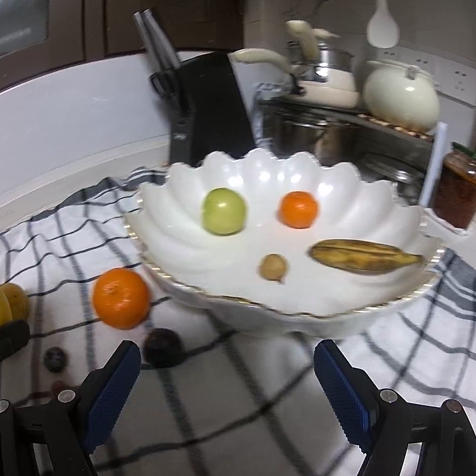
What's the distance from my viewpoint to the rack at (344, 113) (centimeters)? 37.7
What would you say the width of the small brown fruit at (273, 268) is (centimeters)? 2.3
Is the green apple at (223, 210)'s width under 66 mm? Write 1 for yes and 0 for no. 1
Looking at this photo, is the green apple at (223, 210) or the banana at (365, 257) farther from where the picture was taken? green apple
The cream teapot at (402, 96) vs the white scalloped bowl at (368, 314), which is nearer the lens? white scalloped bowl
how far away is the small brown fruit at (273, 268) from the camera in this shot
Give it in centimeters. 20.7
